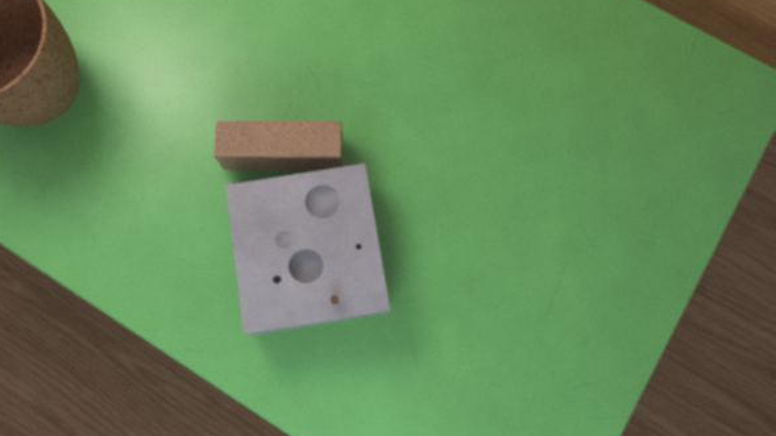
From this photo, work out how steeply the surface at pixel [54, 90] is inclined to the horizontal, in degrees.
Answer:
Around 83°
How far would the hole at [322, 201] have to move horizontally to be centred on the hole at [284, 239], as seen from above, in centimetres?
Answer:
Around 5.2 cm
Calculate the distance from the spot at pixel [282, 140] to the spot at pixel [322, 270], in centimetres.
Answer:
Around 13.5 cm
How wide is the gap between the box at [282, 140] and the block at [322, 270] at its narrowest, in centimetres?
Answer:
Around 1.2 cm
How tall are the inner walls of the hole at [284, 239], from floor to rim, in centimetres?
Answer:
Around 0.3 cm
